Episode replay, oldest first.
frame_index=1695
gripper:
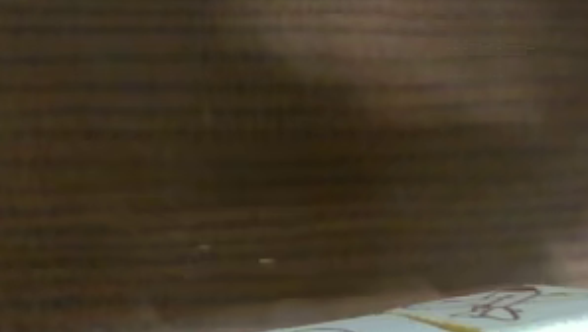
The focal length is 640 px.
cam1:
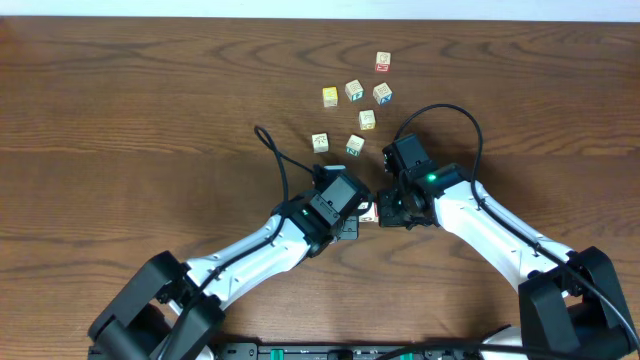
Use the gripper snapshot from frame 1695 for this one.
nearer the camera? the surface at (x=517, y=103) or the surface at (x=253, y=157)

The surface at (x=253, y=157)

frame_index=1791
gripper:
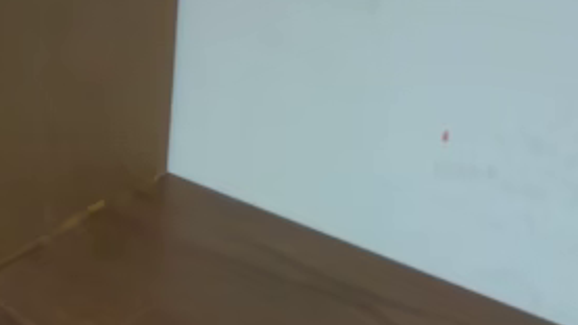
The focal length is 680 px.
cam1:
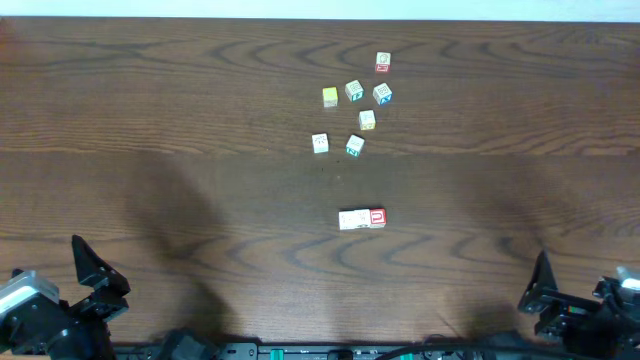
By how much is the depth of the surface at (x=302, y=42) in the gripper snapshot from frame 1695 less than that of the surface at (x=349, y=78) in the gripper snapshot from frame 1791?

0.623 meters

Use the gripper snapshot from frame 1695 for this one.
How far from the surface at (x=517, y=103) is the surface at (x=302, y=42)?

~0.055 meters

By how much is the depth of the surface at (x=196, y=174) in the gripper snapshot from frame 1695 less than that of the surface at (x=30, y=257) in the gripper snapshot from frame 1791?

0.581 meters

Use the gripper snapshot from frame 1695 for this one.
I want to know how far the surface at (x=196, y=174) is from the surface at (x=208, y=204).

~0.006 meters

